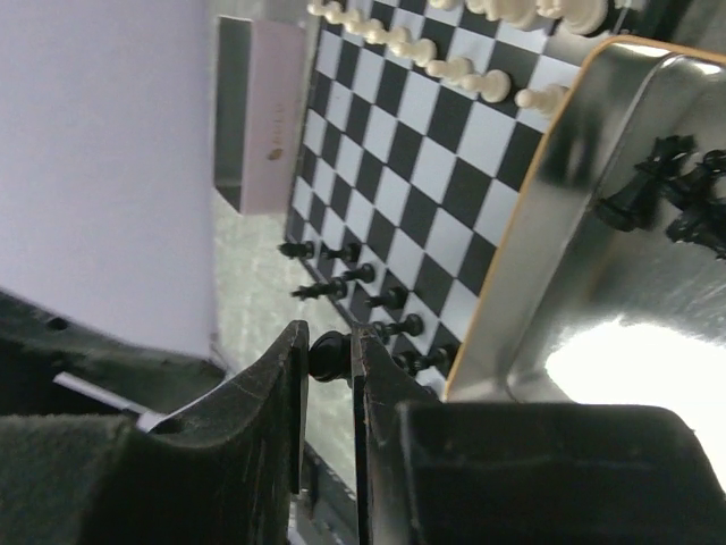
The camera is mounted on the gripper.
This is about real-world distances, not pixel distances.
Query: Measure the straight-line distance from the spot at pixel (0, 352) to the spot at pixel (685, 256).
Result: 29.1 centimeters.
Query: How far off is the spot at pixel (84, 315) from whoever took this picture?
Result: 73.2 centimeters.
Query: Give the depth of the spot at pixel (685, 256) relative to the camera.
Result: 20.1 centimeters.
